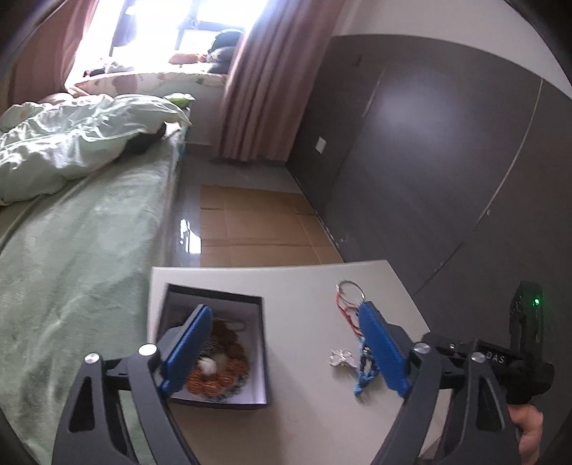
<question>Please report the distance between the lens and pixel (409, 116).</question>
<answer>68.3 cm</answer>
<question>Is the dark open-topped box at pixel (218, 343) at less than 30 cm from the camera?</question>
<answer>Yep</answer>
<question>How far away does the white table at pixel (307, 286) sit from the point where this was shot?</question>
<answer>34.1 cm</answer>
